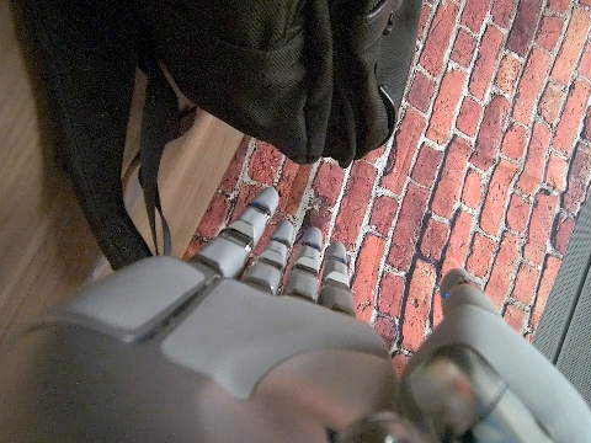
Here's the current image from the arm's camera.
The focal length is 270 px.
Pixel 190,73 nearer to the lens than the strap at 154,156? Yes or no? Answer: yes
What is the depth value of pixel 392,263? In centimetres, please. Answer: 57.9
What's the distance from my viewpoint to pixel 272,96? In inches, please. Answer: 6.6
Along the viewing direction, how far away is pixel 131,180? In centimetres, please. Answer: 29.5
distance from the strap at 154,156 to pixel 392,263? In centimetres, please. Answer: 48.8
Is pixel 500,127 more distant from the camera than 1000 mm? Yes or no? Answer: no
